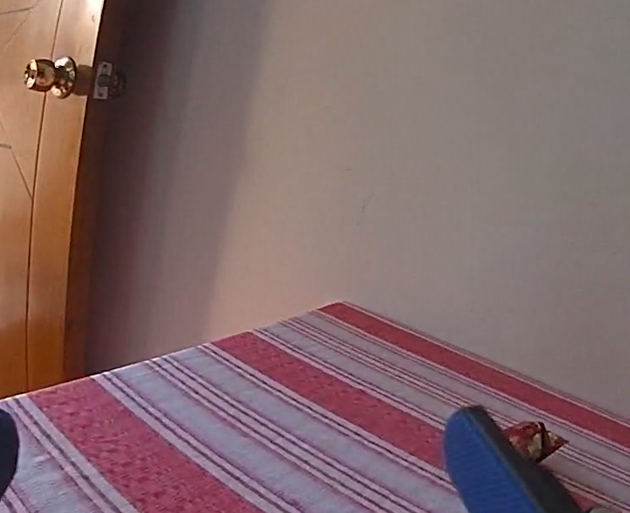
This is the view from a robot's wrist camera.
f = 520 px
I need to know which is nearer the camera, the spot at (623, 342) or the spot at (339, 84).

the spot at (623, 342)

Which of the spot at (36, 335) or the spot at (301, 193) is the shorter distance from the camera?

the spot at (301, 193)

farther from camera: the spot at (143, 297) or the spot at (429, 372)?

the spot at (143, 297)

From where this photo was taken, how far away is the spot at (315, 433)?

31.7 centimeters

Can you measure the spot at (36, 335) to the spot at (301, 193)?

55.0 centimeters

